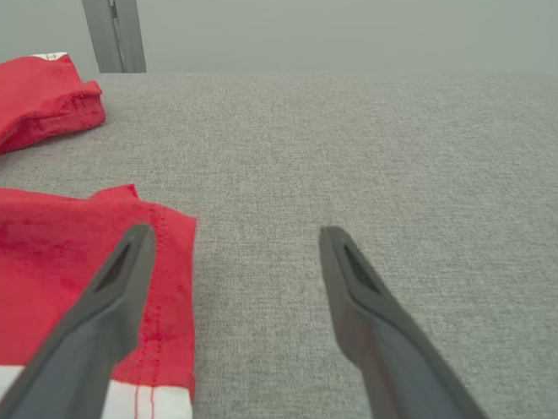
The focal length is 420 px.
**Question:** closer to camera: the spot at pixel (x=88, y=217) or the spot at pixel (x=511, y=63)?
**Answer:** the spot at pixel (x=88, y=217)

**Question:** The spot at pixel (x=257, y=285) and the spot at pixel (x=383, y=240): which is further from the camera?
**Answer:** the spot at pixel (x=383, y=240)

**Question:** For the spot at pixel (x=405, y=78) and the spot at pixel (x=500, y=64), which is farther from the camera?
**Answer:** the spot at pixel (x=500, y=64)

